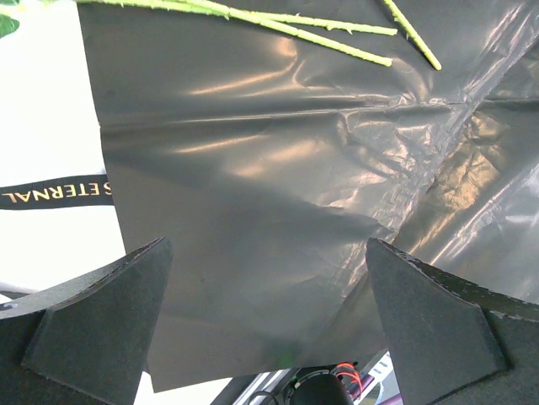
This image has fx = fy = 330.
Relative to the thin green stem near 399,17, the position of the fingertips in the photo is lower.
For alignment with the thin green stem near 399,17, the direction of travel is right.
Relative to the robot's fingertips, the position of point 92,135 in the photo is higher.
